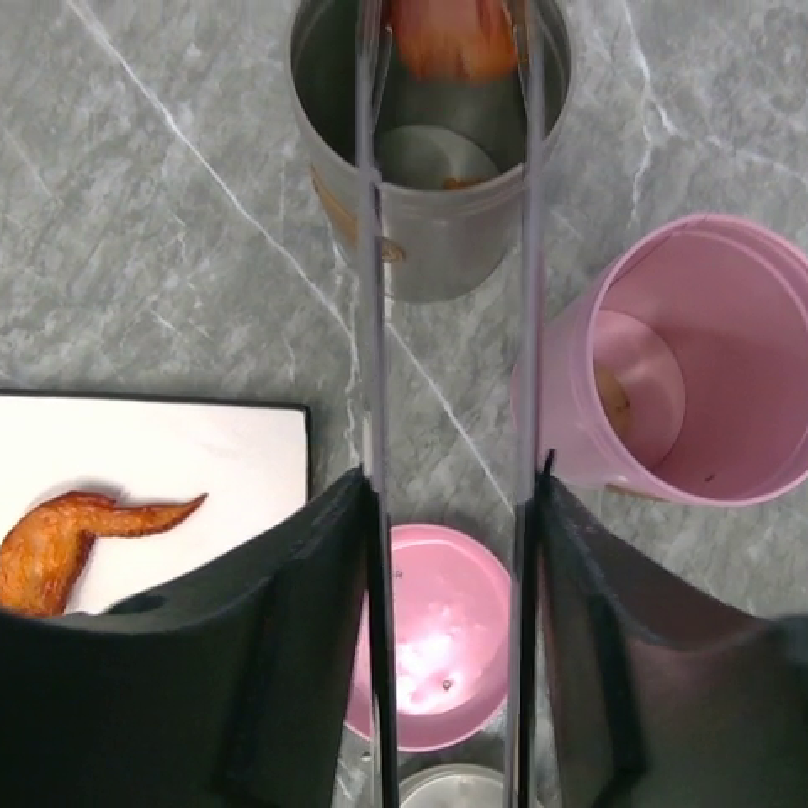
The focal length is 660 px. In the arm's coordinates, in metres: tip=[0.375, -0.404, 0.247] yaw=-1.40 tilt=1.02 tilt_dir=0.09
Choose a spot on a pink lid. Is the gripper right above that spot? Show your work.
Pink lid: at (451, 588)
Where the gripper would land: (420, 491)
Error right in the picture ≈ 0.018 m
Error up in the picture ≈ -0.053 m
Picture right, in the arm's axes = (cos(yaw), sin(yaw)) = (cos(-1.40), sin(-1.40)) = (0.170, -0.985)
Picture up, in the arm's axes = (-sin(yaw), cos(yaw)) = (0.985, 0.170)
Move = error right * picture right + error up * picture up = 0.018 * (0.170, -0.985) + (-0.053) * (0.985, 0.170) = (-0.049, -0.027) m
Target = tip + move = (0.375, -0.404) + (-0.049, -0.027) = (0.326, -0.431) m
Length of the move = sqrt((-0.049)^2 + (-0.027)^2) = 0.056 m
Lined up (within 0.02 m)? 0.056 >= 0.02, so no
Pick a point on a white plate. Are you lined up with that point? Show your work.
White plate: at (17, 450)
Where the gripper would land: (420, 491)
Error right in the picture ≈ -0.209 m
Error up in the picture ≈ 0.017 m
Picture right, in the arm's axes = (cos(yaw), sin(yaw)) = (cos(-1.40), sin(-1.40)) = (0.170, -0.985)
Picture up, in the arm's axes = (-sin(yaw), cos(yaw)) = (0.985, 0.170)
Move = error right * picture right + error up * picture up = -0.209 * (0.170, -0.985) + 0.017 * (0.985, 0.170) = (-0.019, 0.209) m
Target = tip + move = (0.375, -0.404) + (-0.019, 0.209) = (0.356, -0.195) m
Length of the move = sqrt((-0.019)^2 + 0.209^2) = 0.210 m
Lined up (within 0.02 m)? 0.210 >= 0.02, so no
